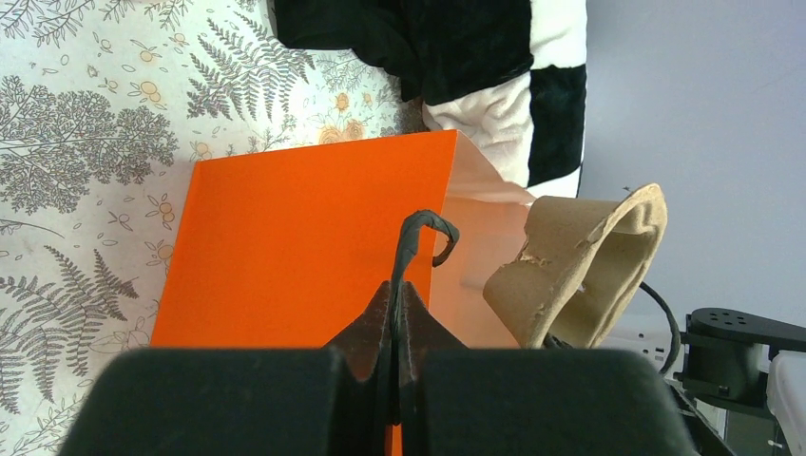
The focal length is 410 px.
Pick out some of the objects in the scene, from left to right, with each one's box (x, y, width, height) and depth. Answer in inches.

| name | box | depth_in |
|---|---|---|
| orange folder | [152, 130, 378, 218] | 9.6 |
| black and white blanket | [275, 0, 311, 197] | 18.6 |

